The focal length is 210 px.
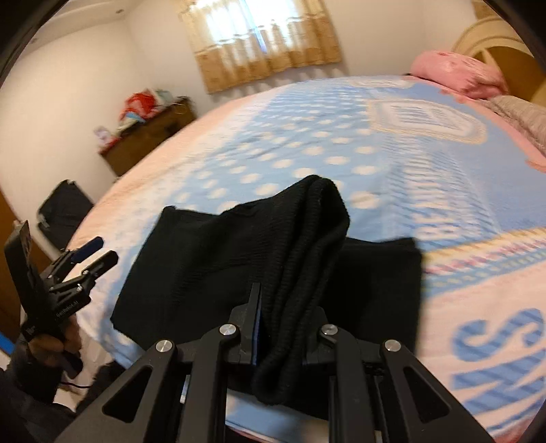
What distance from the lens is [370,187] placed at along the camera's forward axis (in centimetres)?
22.4

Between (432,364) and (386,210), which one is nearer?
(432,364)

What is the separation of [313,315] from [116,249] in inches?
15.29

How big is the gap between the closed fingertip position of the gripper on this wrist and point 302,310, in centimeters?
4.5

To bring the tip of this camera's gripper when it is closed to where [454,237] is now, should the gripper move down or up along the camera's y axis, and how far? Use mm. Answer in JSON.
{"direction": "up", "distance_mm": 34}

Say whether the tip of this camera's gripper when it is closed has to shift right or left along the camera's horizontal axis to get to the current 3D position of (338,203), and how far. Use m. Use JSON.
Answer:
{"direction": "right", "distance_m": 0.036}

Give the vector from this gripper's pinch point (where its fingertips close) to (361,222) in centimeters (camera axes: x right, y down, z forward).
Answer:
(8.5, -4.9, 6.4)

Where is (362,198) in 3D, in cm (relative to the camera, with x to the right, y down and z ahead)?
(9.8, -4.1, 21.6)

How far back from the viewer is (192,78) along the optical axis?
1.842 m

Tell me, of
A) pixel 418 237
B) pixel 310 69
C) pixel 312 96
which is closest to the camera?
pixel 418 237

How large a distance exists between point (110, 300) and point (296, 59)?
223.8 cm

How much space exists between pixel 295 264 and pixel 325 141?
0.314 meters

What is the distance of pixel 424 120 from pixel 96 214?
0.957 m

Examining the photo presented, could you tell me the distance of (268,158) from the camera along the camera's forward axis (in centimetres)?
35.5

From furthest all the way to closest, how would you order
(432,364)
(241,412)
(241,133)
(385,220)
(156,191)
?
(241,133) → (156,191) → (385,220) → (241,412) → (432,364)

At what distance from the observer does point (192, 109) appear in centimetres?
217.6

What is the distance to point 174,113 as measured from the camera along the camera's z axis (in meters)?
1.897

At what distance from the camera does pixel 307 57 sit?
144.8cm

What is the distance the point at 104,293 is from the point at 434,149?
1.927 feet

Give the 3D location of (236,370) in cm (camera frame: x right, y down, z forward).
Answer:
(-1.3, 4.8, 6.2)

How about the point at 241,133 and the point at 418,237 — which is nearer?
the point at 418,237

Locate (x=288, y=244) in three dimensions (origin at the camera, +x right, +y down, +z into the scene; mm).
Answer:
(7, 5, 105)

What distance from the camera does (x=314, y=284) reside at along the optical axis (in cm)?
9.4

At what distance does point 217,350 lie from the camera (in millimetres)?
62

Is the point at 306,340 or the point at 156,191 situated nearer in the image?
the point at 306,340

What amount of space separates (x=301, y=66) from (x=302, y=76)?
0.117 metres

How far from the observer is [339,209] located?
11.7cm
